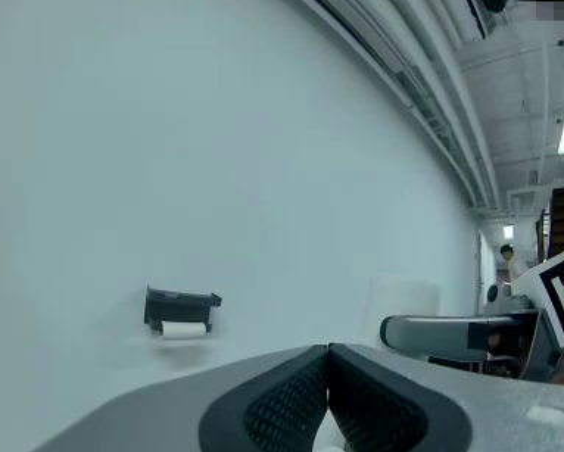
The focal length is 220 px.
Query: How much is the distance from pixel <149, 183> to pixel <231, 164> (inches)? A rough figure will do.
Result: ~10 in
Query: Which lies at a shorter distance from the camera: pixel <149, 183> or pixel <214, 187>?
Result: Pixel <149, 183> is closest.
Query: How much is the distance from pixel <519, 171> to pixel <345, 159> (inches)? A rough figure will do.
Result: Close to 134 in.
Query: Of pixel <125, 189> and pixel <420, 187>, which sits deeper in the scene?
Result: Pixel <420, 187>, it's more distant.
Query: What's the range from the camera to pixel <231, 164> (inches)? A rough figure will do.
Result: Around 29 in.
Query: I need to know which is nearer the camera, pixel <519, 171> or pixel <345, 159>.
Result: Pixel <345, 159> is in front.
Query: Distance between pixel <125, 189> and pixel <214, 187> please
In inches, please. A rough figure will do.
Result: approx 10 in
